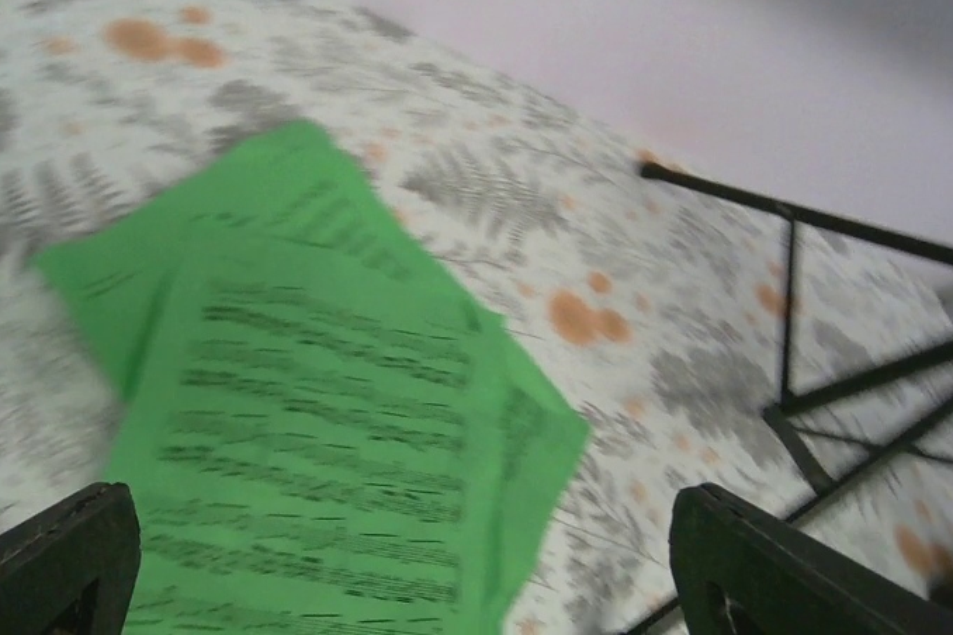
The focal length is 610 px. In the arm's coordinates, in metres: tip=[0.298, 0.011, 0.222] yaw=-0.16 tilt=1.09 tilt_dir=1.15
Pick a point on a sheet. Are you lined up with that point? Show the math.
Sheet: at (47, 83)
Going straight down, the gripper lands at: (189, 630)
Offset right in the picture ≈ -0.134 m
Offset up in the picture ≈ 0.280 m
Picture right, in the arm's axes = (cos(yaw), sin(yaw)) = (cos(-0.16), sin(-0.16)) = (0.987, -0.159)
Picture up, in the arm's axes = (-sin(yaw), cos(yaw)) = (0.159, 0.987)
Move = offset right · picture right + offset up · picture up = -0.134 · (0.987, -0.159) + 0.280 · (0.159, 0.987) = (-0.088, 0.298) m
Goal = tip + move = (0.298, 0.011) + (-0.088, 0.298) = (0.210, 0.309) m
Distance to move = √((-0.088)² + 0.298²) = 0.311 m
Lined up (within 0.02 m)? 0.311 ≥ 0.02, so no
